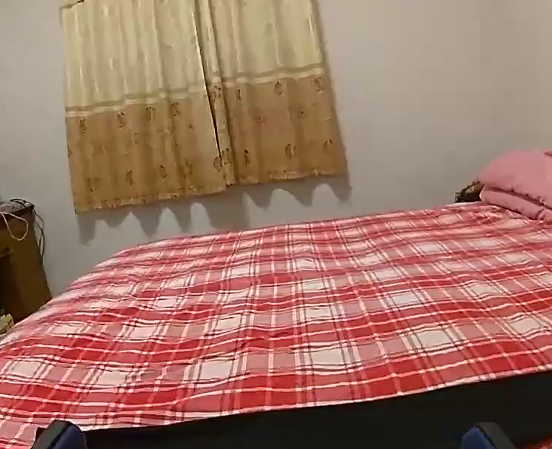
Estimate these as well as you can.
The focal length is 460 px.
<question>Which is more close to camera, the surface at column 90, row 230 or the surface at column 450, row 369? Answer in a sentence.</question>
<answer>The closer one is the surface at column 450, row 369.</answer>
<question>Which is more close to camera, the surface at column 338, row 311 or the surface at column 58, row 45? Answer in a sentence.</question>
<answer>The closer one is the surface at column 338, row 311.</answer>
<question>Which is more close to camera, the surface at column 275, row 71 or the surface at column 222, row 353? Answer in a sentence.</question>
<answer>The closer one is the surface at column 222, row 353.</answer>
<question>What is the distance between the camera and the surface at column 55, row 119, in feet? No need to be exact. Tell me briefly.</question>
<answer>Looks like 8 feet.</answer>
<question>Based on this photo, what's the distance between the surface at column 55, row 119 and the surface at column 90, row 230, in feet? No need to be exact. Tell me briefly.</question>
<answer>Just about 2 feet.</answer>
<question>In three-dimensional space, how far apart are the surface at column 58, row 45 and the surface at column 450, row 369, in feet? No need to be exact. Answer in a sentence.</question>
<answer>That's roughly 9 feet.</answer>
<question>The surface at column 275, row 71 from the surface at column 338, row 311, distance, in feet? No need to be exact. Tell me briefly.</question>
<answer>About 6 feet.</answer>
